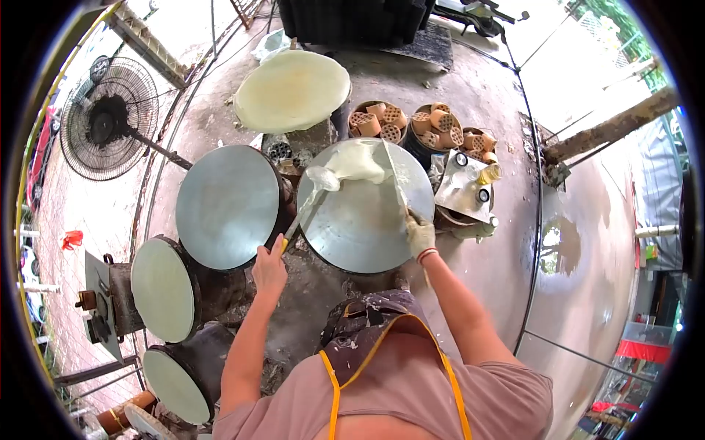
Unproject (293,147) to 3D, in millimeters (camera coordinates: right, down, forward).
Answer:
(-270, -338, 933)

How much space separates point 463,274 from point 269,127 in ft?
5.09

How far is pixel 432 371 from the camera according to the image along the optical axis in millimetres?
218

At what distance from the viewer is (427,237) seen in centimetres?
52.6

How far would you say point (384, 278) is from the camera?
142.8cm

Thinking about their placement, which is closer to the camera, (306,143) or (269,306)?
(269,306)

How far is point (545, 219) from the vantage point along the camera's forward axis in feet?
5.27

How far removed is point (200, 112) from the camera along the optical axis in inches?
60.71

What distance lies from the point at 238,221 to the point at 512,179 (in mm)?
2036

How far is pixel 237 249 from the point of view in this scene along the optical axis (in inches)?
22.84

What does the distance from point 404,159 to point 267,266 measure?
48.4cm

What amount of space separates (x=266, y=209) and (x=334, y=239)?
0.702ft

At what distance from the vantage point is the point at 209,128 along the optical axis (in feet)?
5.04

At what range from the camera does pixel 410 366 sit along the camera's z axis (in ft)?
0.79

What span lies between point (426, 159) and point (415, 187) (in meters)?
0.61

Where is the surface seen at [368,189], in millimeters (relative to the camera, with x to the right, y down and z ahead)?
(39, -96, 625)

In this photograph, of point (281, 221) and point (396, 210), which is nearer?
point (396, 210)

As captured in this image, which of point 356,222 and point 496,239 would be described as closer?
point 356,222

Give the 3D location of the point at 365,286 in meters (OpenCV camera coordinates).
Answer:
(0.071, 0.399, 1.404)

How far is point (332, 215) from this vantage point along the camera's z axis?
612 millimetres

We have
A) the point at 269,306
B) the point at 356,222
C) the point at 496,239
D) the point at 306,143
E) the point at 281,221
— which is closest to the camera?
the point at 269,306

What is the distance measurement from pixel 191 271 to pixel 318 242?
45.4 centimetres

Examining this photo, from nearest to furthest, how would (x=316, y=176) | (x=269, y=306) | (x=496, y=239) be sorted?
(x=269, y=306)
(x=316, y=176)
(x=496, y=239)
